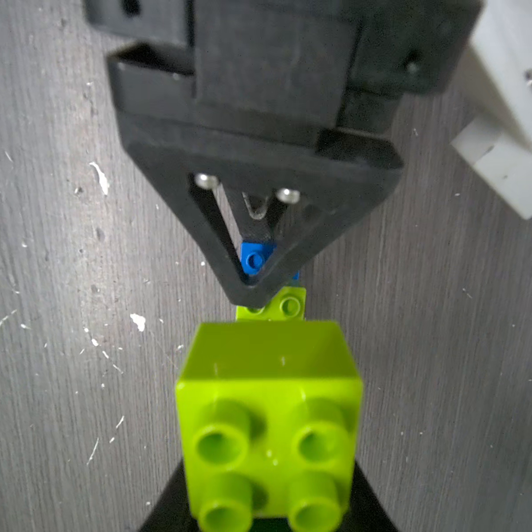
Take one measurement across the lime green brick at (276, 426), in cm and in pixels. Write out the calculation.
True span ≈ 3.5 cm
Opposite edges: (180, 426), (357, 426)
Span in the image = 357 - 180 = 177 px
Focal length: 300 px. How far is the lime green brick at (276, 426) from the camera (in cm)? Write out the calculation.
Depth = focal length * true span / span in the image = 300 * 3.5 / 177 = 5.9 cm
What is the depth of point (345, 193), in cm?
7.1
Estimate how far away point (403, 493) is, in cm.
21.6
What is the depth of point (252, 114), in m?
0.060
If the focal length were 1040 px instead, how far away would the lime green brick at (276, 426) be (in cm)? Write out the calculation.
Depth = focal length * true span / span in the image = 1040 * 3.5 / 177 = 20.6 cm
